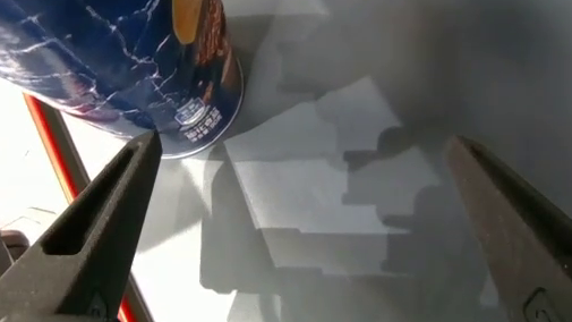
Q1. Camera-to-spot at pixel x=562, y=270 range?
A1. 0.074 m

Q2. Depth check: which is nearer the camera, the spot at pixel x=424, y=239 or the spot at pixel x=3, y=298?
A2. the spot at pixel x=3, y=298

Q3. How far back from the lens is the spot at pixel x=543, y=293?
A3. 0.079 m

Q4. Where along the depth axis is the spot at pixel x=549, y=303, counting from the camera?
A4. 0.077 m

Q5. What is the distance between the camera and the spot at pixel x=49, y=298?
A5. 0.065 m

